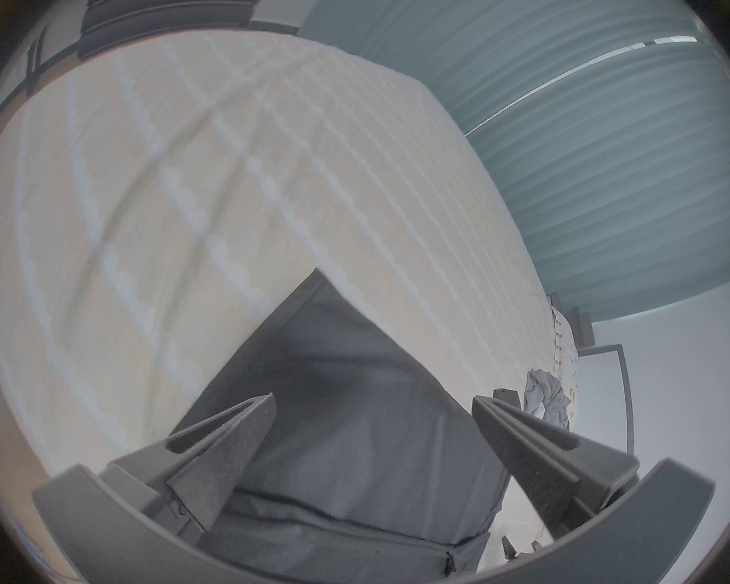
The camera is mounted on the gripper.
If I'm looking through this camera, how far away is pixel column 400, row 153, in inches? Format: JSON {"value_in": 14.6}
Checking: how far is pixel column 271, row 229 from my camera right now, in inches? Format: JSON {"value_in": 7.4}
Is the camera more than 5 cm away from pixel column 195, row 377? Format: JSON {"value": true}
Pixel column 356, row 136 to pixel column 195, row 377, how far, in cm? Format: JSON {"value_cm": 37.9}
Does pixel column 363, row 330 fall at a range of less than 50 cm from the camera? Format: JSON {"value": true}
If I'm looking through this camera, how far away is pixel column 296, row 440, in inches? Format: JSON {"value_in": 5.7}
